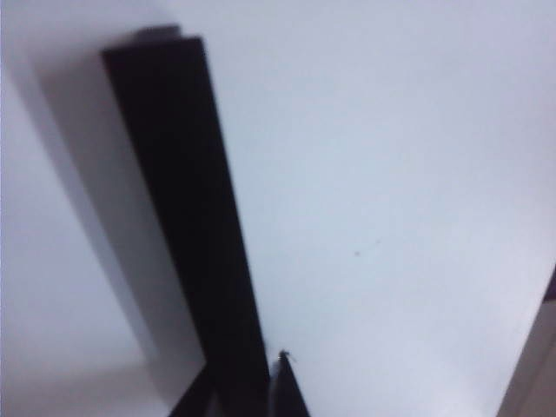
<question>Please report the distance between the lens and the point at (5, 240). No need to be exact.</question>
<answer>About 0.07 m.</answer>
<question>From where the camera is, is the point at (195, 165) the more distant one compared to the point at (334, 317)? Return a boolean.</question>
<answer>False</answer>
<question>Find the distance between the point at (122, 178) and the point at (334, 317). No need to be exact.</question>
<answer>About 0.06 m.</answer>
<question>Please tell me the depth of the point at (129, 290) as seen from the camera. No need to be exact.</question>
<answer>About 0.08 m.</answer>
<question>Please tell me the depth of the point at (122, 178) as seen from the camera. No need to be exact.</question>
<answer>About 0.07 m.</answer>
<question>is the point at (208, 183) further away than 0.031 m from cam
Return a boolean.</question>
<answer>True</answer>
